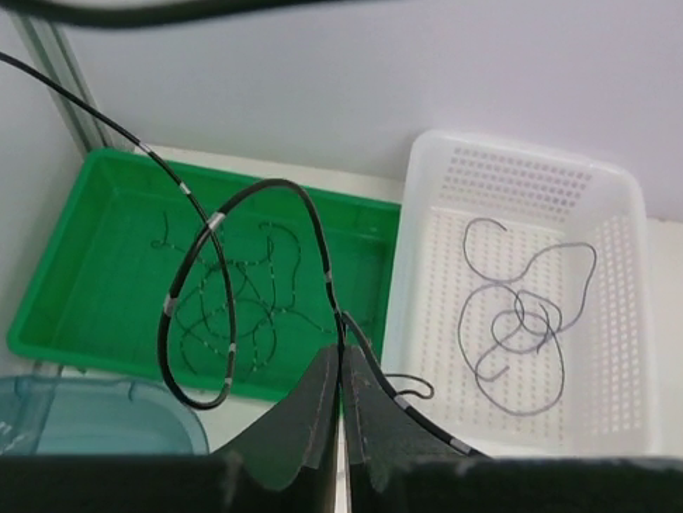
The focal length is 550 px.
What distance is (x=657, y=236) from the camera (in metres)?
0.729

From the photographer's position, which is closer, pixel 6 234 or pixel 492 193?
pixel 6 234

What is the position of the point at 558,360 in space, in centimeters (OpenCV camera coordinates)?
(24.2, 11.8, 62.0)

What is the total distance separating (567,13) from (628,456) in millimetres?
402

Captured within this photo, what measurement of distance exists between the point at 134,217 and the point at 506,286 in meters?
0.452

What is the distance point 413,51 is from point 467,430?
387 millimetres

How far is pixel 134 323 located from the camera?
596 mm

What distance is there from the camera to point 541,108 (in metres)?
0.594

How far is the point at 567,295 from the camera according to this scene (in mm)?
657

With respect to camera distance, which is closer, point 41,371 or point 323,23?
point 323,23

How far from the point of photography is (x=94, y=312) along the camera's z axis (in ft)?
1.965

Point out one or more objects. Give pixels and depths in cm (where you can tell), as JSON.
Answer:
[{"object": "white basket", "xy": [626, 231], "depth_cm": 61.2}, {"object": "black cable", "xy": [217, 218]}]

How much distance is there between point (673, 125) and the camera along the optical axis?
595mm

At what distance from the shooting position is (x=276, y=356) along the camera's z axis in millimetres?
595

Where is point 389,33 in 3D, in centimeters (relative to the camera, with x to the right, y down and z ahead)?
(4.2, -20.6, 53.0)

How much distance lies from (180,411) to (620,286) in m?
0.469

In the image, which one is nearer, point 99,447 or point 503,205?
point 99,447

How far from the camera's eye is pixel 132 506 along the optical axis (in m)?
0.032
